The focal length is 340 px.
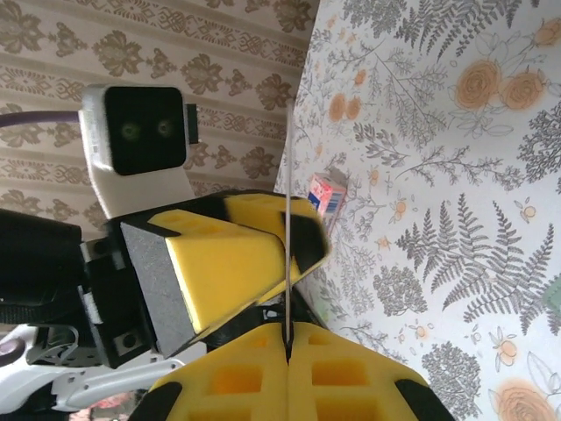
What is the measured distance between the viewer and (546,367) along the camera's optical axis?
223mm

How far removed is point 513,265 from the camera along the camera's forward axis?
0.247 meters

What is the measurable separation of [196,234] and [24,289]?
136mm

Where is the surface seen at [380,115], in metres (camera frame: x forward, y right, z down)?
(0.394, 0.113, -0.109)

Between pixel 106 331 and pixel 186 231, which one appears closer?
pixel 186 231

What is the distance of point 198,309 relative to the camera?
0.370 feet

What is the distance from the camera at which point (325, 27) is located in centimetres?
52.8

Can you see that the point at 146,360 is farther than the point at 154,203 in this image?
Yes

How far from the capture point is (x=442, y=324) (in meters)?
0.297

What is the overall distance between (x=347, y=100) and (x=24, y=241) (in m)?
0.390

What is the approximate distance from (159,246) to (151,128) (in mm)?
75

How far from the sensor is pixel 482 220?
0.272 m

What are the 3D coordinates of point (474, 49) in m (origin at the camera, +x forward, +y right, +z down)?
(0.289, 0.164, -0.137)

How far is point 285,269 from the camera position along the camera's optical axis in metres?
0.115

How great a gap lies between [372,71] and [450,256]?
24.4 cm

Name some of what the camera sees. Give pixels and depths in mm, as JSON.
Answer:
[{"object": "small white-and-pink card", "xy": [329, 191], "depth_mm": 435}]

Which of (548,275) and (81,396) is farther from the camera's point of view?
(81,396)

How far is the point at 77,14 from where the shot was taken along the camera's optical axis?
503 millimetres
